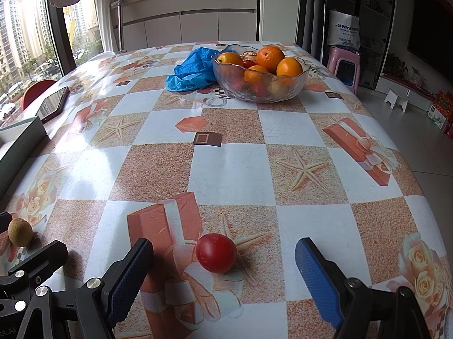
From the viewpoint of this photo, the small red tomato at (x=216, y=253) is 10.0 cm away.
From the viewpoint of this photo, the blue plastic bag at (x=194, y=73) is 24.8 cm away.
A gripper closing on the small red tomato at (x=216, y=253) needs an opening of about 2.3 cm.
